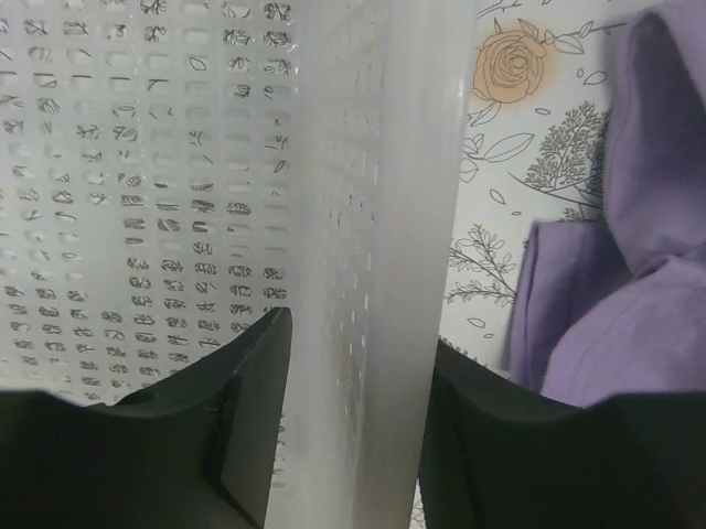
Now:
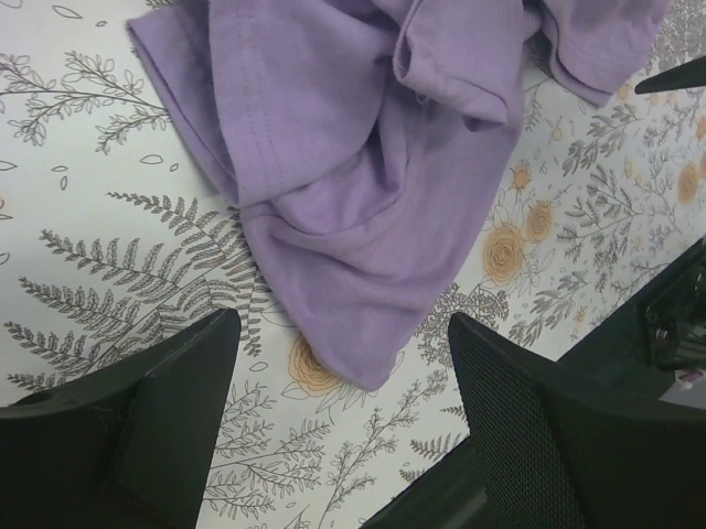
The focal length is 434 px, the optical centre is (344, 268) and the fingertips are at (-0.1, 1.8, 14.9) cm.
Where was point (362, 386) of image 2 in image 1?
out of view
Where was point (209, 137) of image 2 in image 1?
[534, 339]
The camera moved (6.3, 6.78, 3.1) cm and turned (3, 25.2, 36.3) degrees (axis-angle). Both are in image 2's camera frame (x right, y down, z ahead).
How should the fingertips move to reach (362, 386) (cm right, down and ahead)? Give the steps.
Match in image 1: out of view, so can't triangulate
Estimated depth ≈ 23.0 cm
Right of the camera = (x − centre x) × depth ÷ focal length = (362 − 344) × 23.0 ÷ 434 = 1.0 cm
Down from the camera = (y − centre y) × depth ÷ focal length = (386 − 268) × 23.0 ÷ 434 = 6.3 cm
From the fingertips = (right, down, depth) − fingertips = (1.0, 6.3, 23.0) − (-0.1, 1.8, 14.9) = (1.1, 4.5, 8.1) cm
Would closing now pinch that exact spot? no
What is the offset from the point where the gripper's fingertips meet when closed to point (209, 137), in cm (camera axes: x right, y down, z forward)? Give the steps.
Match in image 1: (534, 339)
Lens distortion: small
Without the rotation = (534, 339) rotated by (-3, -25.2, -36.3) degrees = (355, 294)
Disparity in y = 294 − 137 = 157 px
Pixels from centre = 294 − 268 = 26 px
Depth = (focal length × move down − pixels from centre × move ahead) ÷ disparity = (434 × 6.78 − 26 × 3.1) ÷ 157 = (2942.52 − 80.6) ÷ 157 = 2861.92 ÷ 157 = 18.2 cm
Right of the camera = (x − centre x) × depth ÷ focal length = (209 − 344) × 18.2 ÷ 434 = -5.7 cm
Down from the camera = (y − centre y) × depth ÷ focal length = (137 − 268) × 18.2 ÷ 434 = -5.5 cm
From the fingertips = (right, down, depth) − fingertips = (-5.7, -5.5, 18.2) − (-0.1, 1.8, 14.9) = (-5.6, -7.3, 3.3) cm
Would closing now pinch that exact spot? no
